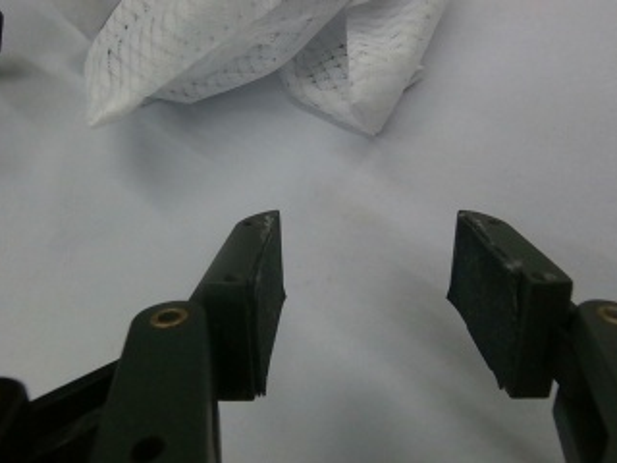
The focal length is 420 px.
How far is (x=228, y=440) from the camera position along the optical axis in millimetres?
129

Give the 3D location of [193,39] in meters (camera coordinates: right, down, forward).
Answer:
(-0.039, -0.066, 0.148)

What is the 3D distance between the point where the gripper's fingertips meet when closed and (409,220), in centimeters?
3.9

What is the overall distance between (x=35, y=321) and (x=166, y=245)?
5.9 cm

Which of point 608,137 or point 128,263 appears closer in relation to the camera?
point 608,137

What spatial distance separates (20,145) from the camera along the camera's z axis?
23.1 cm

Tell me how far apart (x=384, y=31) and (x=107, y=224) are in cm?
14.1

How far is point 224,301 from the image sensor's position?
7.2cm

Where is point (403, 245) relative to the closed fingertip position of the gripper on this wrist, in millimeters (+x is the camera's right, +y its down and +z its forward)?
(14, -1, 30)

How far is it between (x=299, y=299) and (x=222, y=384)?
69 millimetres

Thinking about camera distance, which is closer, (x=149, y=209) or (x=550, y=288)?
(x=550, y=288)

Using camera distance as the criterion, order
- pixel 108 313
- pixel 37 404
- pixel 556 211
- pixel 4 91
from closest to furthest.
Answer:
pixel 37 404 < pixel 556 211 < pixel 108 313 < pixel 4 91

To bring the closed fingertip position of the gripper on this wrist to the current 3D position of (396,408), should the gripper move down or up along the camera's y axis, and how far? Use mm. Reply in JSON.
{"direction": "down", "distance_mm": 44}

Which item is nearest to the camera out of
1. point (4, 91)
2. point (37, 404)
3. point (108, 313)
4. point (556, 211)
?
point (37, 404)

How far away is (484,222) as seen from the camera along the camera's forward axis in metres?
0.088

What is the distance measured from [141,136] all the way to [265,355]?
162mm

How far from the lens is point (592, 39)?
0.157 metres

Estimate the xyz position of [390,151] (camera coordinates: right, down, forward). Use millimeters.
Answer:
(32, -31, 161)

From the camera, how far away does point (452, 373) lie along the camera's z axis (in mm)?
118

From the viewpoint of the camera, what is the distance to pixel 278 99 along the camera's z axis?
19.2 cm

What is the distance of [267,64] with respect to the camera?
0.543 ft

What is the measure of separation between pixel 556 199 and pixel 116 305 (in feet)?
0.534

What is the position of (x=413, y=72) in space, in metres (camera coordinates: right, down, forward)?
(0.043, -0.064, 0.166)

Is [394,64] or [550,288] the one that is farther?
[394,64]

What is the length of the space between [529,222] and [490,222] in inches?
2.16

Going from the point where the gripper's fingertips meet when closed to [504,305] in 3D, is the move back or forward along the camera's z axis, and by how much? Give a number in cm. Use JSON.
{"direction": "back", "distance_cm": 3.9}

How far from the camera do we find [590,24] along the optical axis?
161mm
